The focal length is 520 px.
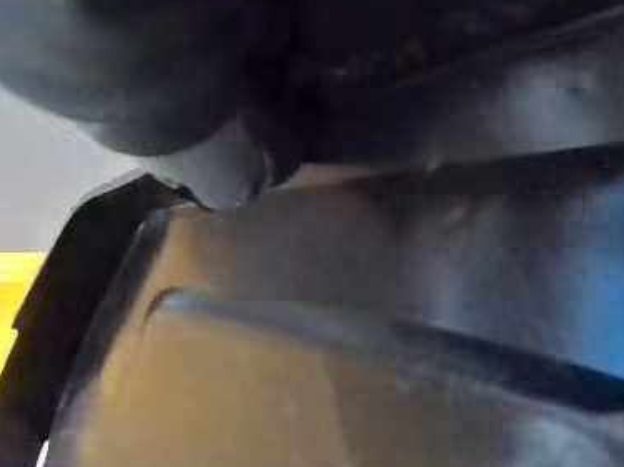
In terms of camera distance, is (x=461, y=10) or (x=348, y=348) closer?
(x=461, y=10)

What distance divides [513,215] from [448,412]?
0.103ft

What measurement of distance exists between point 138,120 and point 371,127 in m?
0.04

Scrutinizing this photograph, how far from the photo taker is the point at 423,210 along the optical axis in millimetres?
86

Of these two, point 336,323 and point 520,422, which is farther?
point 336,323

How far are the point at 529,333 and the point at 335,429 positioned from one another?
1.88 inches

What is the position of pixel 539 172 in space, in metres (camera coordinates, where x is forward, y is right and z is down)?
(0.072, 0.033, -0.009)

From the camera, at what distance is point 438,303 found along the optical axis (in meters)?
0.08

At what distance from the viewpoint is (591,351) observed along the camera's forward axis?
2.54 inches

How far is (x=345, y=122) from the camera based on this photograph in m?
0.10

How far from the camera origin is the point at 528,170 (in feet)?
0.24

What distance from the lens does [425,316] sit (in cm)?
8.4

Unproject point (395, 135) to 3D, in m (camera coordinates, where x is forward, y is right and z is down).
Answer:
(0.090, 0.015, -0.017)

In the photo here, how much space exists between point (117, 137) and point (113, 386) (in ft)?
0.31

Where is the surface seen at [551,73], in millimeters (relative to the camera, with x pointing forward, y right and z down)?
(71, 34, -23)

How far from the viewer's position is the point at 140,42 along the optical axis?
0.07 meters

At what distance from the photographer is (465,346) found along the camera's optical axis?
0.256 ft

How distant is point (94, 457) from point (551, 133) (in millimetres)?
168

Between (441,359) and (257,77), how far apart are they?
0.06 meters

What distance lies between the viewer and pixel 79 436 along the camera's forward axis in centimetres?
17.4
